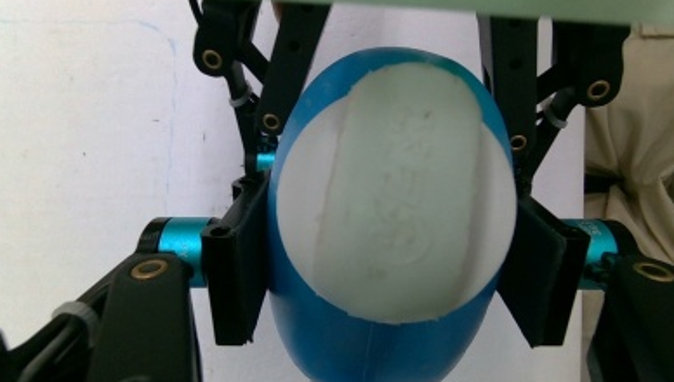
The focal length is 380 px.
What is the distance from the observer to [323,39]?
0.280 meters

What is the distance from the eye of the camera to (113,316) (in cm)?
5.9

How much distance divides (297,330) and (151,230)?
40mm

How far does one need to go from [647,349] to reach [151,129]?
11.94 inches

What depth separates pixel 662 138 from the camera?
37.4cm

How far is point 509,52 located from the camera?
0.313 ft

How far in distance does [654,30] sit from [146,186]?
1.627 feet

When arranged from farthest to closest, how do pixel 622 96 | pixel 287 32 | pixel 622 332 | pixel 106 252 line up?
1. pixel 622 96
2. pixel 106 252
3. pixel 287 32
4. pixel 622 332

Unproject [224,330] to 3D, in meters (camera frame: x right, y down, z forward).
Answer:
(-0.024, 0.030, 0.082)

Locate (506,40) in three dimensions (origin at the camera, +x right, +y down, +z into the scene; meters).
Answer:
(0.043, -0.038, 0.094)

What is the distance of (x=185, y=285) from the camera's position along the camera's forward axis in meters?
0.067

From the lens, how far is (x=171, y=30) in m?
0.287

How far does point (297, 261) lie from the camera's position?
7.1 centimetres

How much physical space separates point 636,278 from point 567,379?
0.821 ft

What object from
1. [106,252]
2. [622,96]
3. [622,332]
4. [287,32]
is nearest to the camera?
[622,332]

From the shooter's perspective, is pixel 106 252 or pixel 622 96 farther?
pixel 622 96

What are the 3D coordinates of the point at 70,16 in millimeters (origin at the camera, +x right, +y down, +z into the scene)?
(-206, -135, 293)

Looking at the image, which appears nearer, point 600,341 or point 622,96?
point 600,341

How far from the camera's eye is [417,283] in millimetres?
68

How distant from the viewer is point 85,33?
29.1 cm

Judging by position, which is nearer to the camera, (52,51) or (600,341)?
(600,341)

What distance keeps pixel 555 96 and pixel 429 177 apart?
72 mm
